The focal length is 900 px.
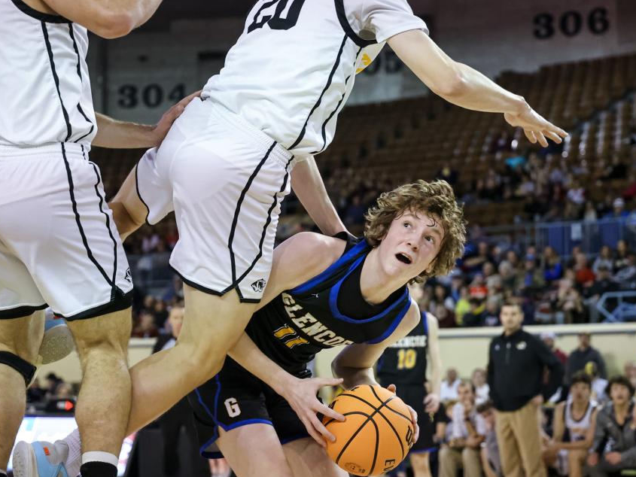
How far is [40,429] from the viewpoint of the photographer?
7.21 meters

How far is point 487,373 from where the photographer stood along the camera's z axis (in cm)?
1033

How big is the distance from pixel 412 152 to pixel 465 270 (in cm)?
742

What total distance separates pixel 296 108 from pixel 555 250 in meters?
11.4

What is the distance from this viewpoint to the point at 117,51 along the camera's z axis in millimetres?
27406

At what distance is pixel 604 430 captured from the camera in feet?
32.5

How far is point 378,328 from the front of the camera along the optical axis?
4.31m

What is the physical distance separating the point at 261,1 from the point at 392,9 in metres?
0.71

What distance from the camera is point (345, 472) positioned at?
442cm

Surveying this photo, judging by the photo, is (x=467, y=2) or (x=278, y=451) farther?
(x=467, y=2)

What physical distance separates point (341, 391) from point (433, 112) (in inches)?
818

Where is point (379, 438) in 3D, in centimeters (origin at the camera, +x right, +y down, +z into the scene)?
(27, 86, 388)

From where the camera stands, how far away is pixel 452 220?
4273mm

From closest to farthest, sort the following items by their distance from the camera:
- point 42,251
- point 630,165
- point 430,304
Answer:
point 42,251 < point 430,304 < point 630,165

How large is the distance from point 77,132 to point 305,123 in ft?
3.02

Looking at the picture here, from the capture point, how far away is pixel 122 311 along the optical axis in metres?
3.55

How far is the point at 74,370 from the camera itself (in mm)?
14517

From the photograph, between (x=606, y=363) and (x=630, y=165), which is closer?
(x=606, y=363)

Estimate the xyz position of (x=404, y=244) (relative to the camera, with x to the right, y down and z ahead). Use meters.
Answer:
(0.39, 0.03, 4.08)

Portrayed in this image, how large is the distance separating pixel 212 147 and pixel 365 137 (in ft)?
68.4

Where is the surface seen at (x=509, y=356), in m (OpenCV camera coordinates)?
(2.12, 1.31, 10.00)

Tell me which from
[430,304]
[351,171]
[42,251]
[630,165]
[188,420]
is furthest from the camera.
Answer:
[351,171]

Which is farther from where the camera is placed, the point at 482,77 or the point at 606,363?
the point at 606,363
